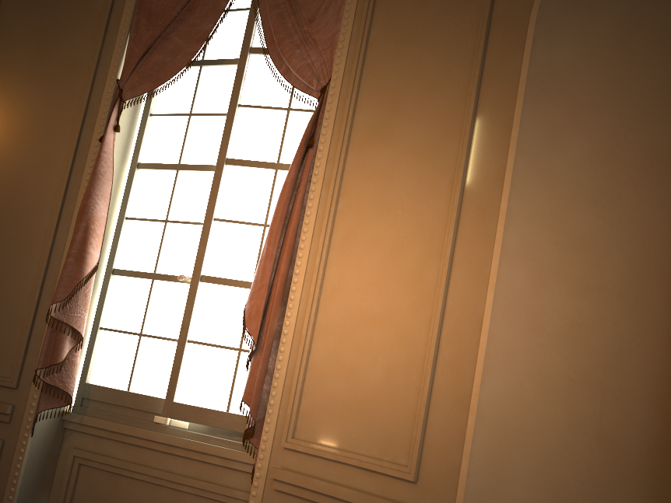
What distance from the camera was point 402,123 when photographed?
9.61ft

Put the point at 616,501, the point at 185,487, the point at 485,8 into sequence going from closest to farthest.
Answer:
the point at 616,501, the point at 485,8, the point at 185,487

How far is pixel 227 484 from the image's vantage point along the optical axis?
3.23 metres

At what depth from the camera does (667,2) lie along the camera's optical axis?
2.55 m

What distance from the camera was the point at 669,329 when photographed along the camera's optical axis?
7.38 ft

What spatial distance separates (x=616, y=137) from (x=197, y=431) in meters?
2.30

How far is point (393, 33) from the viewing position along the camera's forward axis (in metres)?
3.12

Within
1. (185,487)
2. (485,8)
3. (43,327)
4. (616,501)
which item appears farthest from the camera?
(43,327)

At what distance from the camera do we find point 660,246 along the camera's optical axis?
2.35m

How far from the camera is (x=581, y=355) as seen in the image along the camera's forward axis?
236 centimetres

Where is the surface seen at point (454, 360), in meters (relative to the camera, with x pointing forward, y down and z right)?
(2.39, 0.38, 0.42)

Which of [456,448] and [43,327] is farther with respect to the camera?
[43,327]

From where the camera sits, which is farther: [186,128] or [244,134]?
[186,128]

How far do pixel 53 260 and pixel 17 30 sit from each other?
4.47 feet

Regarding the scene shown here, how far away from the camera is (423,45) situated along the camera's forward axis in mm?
2975

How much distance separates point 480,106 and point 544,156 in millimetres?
324

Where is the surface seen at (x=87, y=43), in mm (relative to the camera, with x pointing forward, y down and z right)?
(3931, -1151, -1373)

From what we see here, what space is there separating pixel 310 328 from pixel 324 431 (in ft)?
1.45

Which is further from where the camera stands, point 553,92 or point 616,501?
point 553,92

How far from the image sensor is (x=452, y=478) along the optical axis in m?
2.25

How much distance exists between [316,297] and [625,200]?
1272 mm

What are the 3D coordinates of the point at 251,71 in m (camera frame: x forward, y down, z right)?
(3.70, -0.94, -0.44)

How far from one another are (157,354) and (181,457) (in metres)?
0.55
